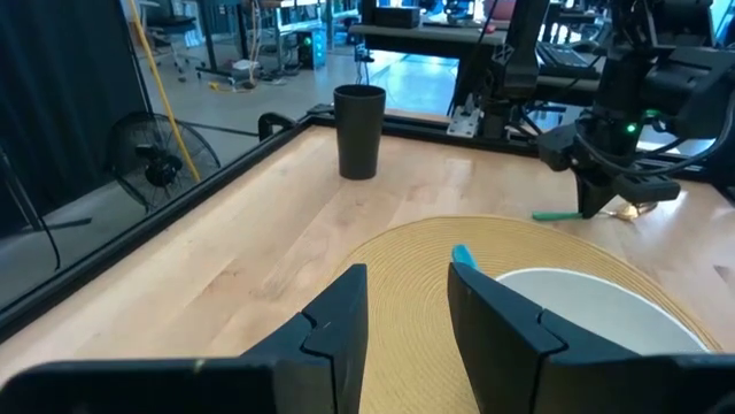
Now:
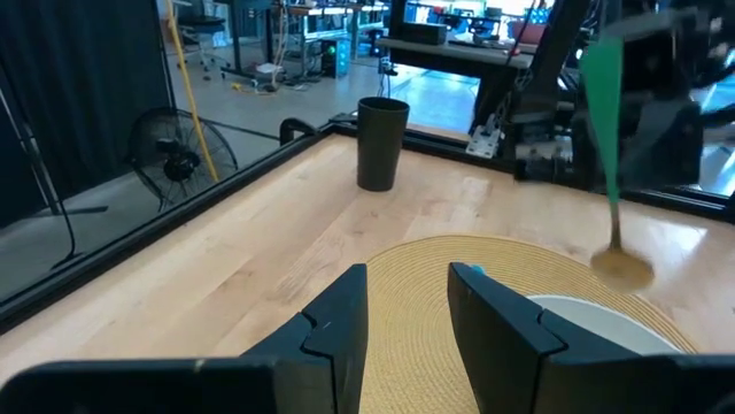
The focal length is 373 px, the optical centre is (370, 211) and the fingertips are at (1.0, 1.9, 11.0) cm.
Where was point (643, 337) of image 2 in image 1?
[630, 302]
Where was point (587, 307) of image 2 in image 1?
[575, 278]
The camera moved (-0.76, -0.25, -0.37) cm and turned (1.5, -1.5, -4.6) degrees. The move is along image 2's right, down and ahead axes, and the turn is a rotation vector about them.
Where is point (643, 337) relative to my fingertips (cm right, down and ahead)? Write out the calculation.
In image 1: (630, 302)
Lens distortion: small
Without the rotation = (630, 302) rotated by (-1.5, 1.5, 4.6) degrees = (638, 336)
Disparity in x = 638 − 643 = -5 px, too small to triangulate
Estimated depth ≈ 27.1 cm
Right of the camera ≈ 20.1 cm
Down from the camera ≈ 9.3 cm
From the fingertips = (right, down, depth) − fingertips = (20.1, 9.3, 27.1) − (1.0, 1.9, 11.0) = (19.1, 7.4, 16.1) cm
Between the fingers? no
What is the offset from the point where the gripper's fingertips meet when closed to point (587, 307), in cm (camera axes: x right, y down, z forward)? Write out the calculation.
In image 1: (575, 278)
Lens distortion: small
Without the rotation = (575, 278) rotated by (-1.5, 1.5, 4.6) degrees = (583, 306)
Disparity in x = 583 − 587 = -4 px, too small to triangulate
Estimated depth ≈ 29.0 cm
Right of the camera ≈ 17.0 cm
Down from the camera ≈ 7.6 cm
From the fingertips = (right, down, depth) − fingertips = (17.0, 7.6, 29.0) − (1.0, 1.9, 11.0) = (16.0, 5.7, 18.0) cm
Between the fingers? no
